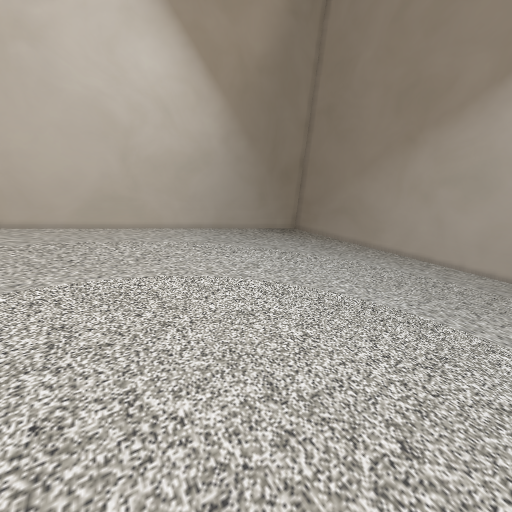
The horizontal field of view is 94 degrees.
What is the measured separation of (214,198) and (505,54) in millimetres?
1740

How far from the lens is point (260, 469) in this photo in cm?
27.6

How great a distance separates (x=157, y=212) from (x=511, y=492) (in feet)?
5.775

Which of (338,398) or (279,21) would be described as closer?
(338,398)

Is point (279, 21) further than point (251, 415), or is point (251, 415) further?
point (279, 21)

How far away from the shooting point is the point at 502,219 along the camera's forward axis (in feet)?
3.877

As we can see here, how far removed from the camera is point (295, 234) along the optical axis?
201.8 cm

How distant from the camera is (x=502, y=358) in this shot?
0.543 meters

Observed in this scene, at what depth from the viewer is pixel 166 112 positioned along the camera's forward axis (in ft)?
4.930

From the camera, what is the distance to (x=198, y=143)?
1.660m

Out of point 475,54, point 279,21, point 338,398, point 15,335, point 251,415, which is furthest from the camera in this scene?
point 279,21

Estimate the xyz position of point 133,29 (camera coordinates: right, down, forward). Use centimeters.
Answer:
(-67.2, -124.3, 131.0)

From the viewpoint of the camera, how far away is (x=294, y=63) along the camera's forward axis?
190.9 cm

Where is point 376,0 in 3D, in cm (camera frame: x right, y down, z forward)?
(80.9, -171.6, 160.2)

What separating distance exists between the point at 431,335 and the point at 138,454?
67.5 cm

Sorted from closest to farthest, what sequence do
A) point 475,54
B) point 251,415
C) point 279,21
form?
1. point 251,415
2. point 475,54
3. point 279,21

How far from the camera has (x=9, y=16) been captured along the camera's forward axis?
1064 millimetres

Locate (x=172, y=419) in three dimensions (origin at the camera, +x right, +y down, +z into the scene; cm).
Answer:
(-11.3, 22.2, 32.4)

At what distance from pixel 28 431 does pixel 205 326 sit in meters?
0.309

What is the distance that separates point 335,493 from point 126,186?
166.9cm

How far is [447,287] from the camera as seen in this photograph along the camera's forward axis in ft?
3.326

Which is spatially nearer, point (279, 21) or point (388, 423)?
point (388, 423)

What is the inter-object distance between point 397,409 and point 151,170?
167.2 centimetres
